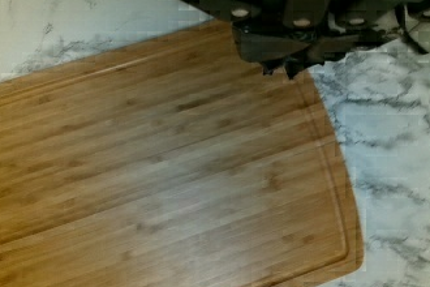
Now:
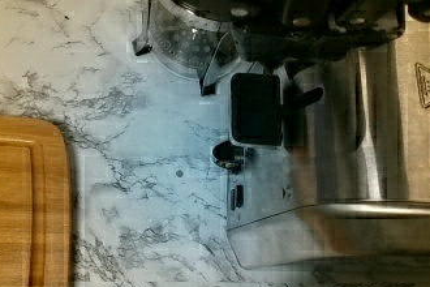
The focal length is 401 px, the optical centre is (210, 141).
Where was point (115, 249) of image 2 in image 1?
[333, 77]
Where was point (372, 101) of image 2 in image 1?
out of view
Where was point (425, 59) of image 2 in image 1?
out of view
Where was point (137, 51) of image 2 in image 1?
out of view
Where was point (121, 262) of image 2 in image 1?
[341, 83]
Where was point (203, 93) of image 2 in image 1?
out of view
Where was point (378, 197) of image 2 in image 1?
out of view
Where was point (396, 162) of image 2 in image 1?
out of view
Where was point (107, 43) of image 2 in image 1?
out of view
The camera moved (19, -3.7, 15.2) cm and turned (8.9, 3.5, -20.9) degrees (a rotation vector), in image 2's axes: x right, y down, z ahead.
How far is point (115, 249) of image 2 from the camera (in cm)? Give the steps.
Same point in image 1: (333, 77)
Lens distortion: small
With the camera's turn undone = (333, 77) rotated by (-8.9, -3.5, 20.9) degrees = (310, 182)
Shift in x = 310 - 115 = 195 px
Pixels from centre = 310 - 210 = 100 px
Depth = (focal length * move right - pixels from centre * move ahead) / shift = (401 * 19 - 100 * 15.2) / 195 = (7619 - 1520) / 195 = 6099 / 195 = 31.3 cm
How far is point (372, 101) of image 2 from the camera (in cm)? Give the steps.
Same point in image 1: out of view, so can't triangulate
Estimated depth ~ 18.3 cm
